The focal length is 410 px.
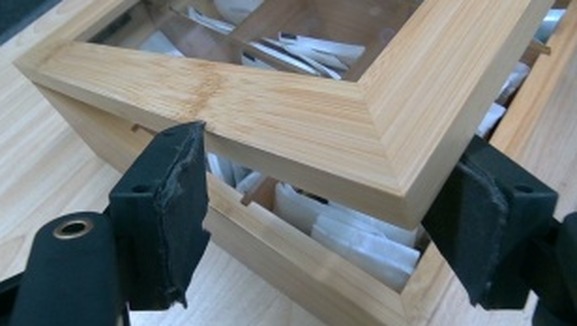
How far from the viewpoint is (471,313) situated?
20.2 centimetres

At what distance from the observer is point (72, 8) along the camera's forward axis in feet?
1.253

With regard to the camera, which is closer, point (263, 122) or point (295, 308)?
point (263, 122)

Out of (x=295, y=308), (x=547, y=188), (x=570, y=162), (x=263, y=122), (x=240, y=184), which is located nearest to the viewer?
(x=547, y=188)

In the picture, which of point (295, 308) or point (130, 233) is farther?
point (295, 308)

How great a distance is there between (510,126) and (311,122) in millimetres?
113

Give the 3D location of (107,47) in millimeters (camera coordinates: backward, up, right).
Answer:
(-203, 58, -91)

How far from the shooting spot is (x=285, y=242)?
15.4 centimetres

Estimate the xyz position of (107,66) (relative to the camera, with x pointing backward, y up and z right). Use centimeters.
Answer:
(-18.8, 4.5, -8.4)

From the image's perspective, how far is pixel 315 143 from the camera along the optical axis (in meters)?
0.094

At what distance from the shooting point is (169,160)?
89 millimetres

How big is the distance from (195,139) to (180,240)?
0.086 feet

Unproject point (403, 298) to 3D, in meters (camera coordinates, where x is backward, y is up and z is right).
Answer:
(-0.138, -0.046, 0.039)

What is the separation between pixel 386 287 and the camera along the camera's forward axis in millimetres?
141

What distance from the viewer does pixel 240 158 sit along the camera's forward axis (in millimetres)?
113

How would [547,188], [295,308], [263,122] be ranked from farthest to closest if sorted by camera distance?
1. [295,308]
2. [263,122]
3. [547,188]

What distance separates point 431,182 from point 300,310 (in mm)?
149

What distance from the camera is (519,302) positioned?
81 mm

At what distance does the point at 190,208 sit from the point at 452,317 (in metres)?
0.166

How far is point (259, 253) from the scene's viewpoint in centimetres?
17.7

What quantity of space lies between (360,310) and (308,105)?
0.257 feet

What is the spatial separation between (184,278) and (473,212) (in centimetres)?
6.2

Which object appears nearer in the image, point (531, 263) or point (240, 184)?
point (531, 263)
